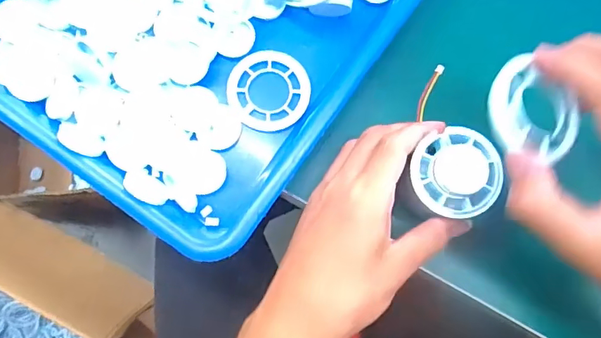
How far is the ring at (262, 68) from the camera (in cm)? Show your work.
Edges: (226, 91), (311, 91)
Real span ~ 6.1 cm
Span in pixels = 311 - 226 = 85 px
Focal length ~ 470 px
Depth = focal length * real span / span in pixels = 470 * 6.1 / 85 = 33.7 cm
